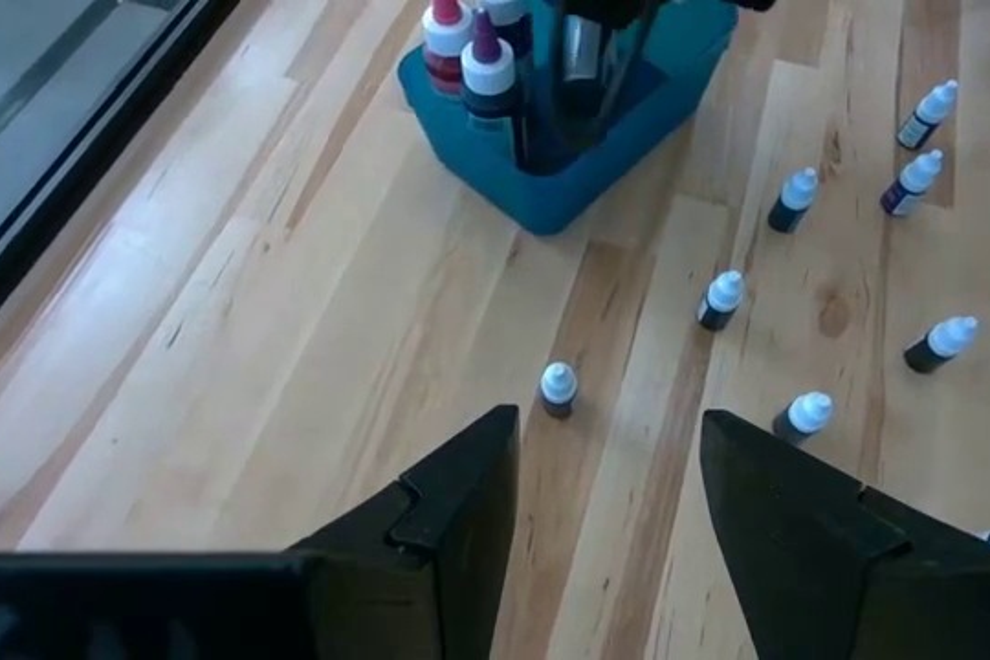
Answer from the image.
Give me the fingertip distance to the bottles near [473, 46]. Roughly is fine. 0.25 meters
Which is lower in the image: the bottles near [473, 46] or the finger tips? the finger tips
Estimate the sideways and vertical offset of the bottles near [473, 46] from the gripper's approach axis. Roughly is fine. 0.06 meters left, 0.09 meters up
